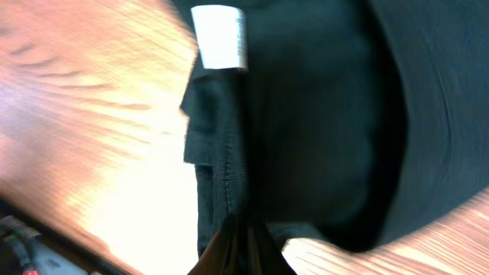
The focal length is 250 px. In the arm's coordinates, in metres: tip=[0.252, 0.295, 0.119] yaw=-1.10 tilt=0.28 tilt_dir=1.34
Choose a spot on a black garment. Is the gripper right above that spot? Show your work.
Black garment: at (340, 136)
Going straight down, the gripper lands at: (275, 141)
Offset right in the picture ≈ 0.053 m
Offset up in the picture ≈ 0.008 m
Picture right, in the arm's axes = (cos(yaw), sin(yaw)) = (cos(-1.10), sin(-1.10)) = (0.454, -0.891)
Picture up, in the arm's axes = (-sin(yaw), cos(yaw)) = (0.891, 0.454)
Move = offset right · picture right + offset up · picture up = 0.053 · (0.454, -0.891) + 0.008 · (0.891, 0.454) = (0.031, -0.044) m
Target = tip + move = (0.252, 0.295) + (0.031, -0.044) = (0.283, 0.251) m
Distance to move = √(0.031² + (-0.044)²) = 0.054 m
Lined up (within 0.02 m)? 0.054 ≥ 0.02, so no
